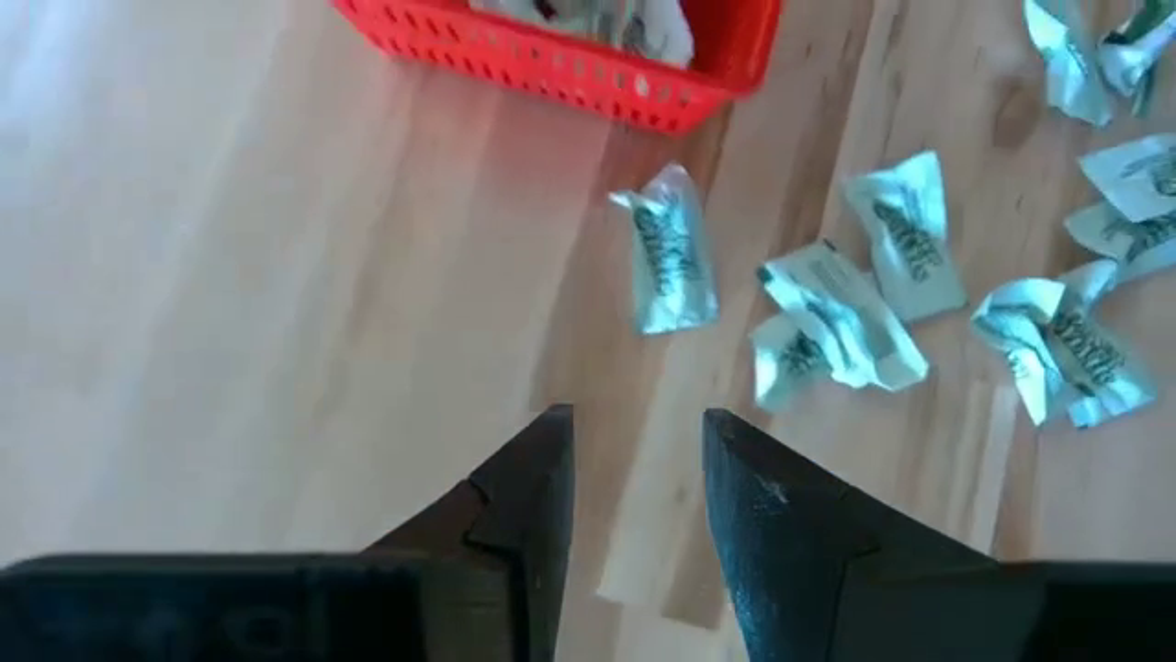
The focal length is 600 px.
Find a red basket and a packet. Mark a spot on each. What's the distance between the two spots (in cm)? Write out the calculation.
Red basket: at (651, 94), depth ≈ 19.7 cm
Packet: at (895, 199), depth ≈ 22.8 cm
Difference in the image plane ≈ 10.1 cm
Depth difference = 22.8 − 19.7 = 3.1 cm
Straight-line distance = √(difference in the image plane² + depth difference²) = √(10.1² + 3.1²) = 10.6 cm
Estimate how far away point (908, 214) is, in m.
0.228
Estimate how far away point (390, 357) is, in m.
0.216
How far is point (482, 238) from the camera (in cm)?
22.4
